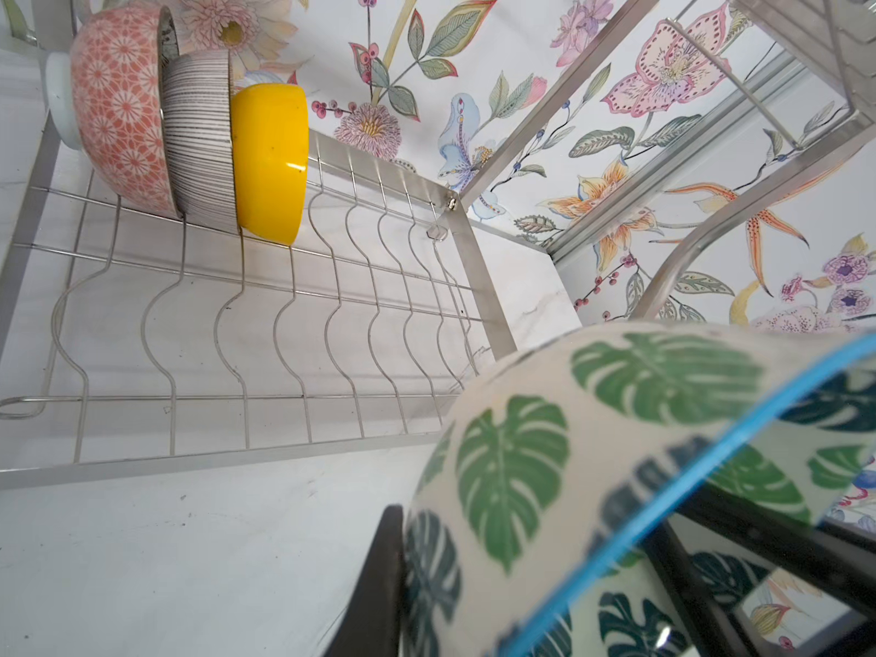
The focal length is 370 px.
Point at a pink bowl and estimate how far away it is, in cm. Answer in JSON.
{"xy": [123, 49], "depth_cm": 18.6}
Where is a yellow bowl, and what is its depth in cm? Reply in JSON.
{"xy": [269, 108], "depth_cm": 23.5}
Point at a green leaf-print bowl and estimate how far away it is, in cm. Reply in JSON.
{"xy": [569, 439], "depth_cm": 5.8}
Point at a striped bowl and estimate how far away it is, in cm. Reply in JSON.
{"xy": [196, 80], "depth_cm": 21.1}
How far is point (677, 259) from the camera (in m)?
0.269
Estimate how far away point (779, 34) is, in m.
0.218
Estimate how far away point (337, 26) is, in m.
0.379
